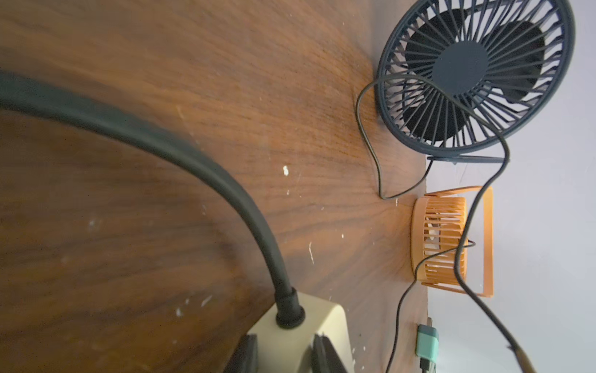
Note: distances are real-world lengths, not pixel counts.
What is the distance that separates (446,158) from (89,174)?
0.269 m

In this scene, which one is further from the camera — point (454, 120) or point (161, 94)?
point (454, 120)

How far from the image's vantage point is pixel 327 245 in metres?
0.165

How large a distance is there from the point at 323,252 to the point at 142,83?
128mm

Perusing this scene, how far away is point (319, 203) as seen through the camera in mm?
158

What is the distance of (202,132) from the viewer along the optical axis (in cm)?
9.1

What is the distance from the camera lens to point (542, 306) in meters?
0.468

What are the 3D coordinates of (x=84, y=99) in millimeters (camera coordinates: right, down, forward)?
(-53, -20, 58)

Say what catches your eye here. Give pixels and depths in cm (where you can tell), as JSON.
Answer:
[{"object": "dark blue fan", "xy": [477, 58], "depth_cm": 21.7}, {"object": "orange fan", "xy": [439, 245], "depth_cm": 36.0}, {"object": "thick black cord", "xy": [197, 168]}]

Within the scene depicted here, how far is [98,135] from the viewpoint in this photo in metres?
0.065

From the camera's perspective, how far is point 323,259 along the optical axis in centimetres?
15.9

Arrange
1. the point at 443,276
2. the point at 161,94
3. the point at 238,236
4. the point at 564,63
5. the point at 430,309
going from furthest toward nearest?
the point at 430,309 → the point at 443,276 → the point at 564,63 → the point at 238,236 → the point at 161,94

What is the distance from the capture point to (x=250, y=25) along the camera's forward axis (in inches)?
4.53

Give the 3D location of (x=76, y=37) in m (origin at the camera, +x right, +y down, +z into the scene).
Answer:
(-0.058, -0.036, 0.062)

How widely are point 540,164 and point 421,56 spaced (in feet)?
1.298

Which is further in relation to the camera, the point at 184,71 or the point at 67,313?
the point at 184,71

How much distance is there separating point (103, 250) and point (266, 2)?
0.125 m

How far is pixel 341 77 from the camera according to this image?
19.6 cm
